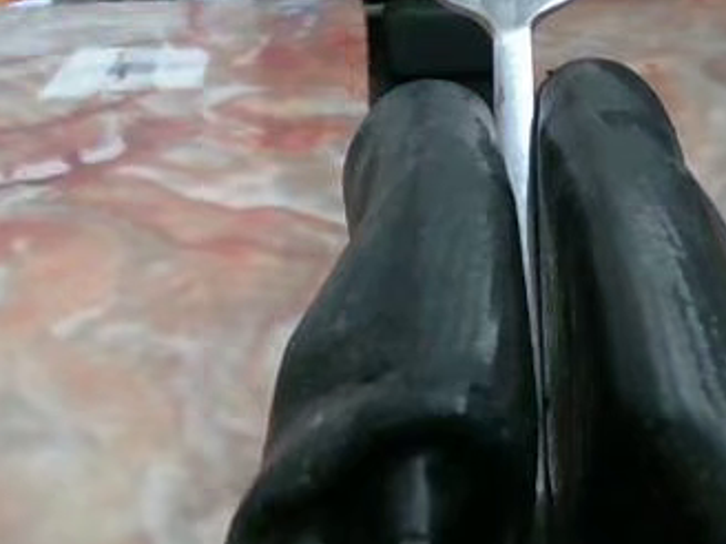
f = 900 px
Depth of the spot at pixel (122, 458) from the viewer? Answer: 28.5 centimetres
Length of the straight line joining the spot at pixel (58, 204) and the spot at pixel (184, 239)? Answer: 7.8 centimetres
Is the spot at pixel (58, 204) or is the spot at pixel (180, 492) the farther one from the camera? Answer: The spot at pixel (58, 204)
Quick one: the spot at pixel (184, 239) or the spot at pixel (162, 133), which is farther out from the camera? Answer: The spot at pixel (162, 133)
